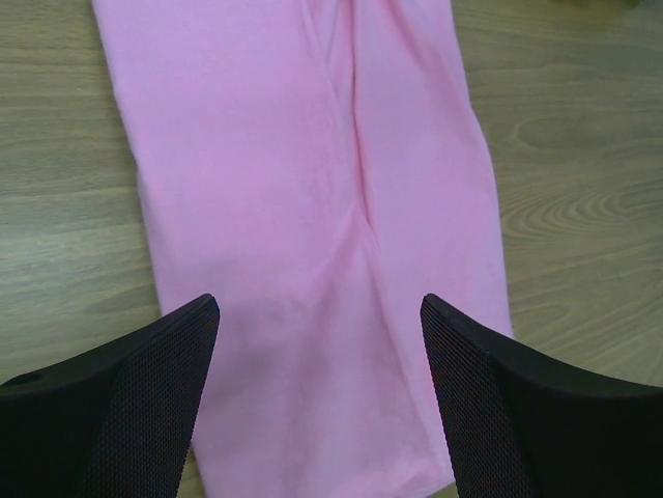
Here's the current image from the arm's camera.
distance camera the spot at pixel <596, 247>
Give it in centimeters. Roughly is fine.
35 centimeters or so.
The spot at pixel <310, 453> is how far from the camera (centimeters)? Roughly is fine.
Close to 22 centimeters.
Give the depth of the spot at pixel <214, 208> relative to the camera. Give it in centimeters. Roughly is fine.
Somewhere near 21 centimeters.
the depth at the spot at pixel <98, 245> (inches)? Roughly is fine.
Its depth is about 7 inches.
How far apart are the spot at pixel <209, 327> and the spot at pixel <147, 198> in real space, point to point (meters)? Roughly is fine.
0.09 meters
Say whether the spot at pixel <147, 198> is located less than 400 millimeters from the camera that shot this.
yep
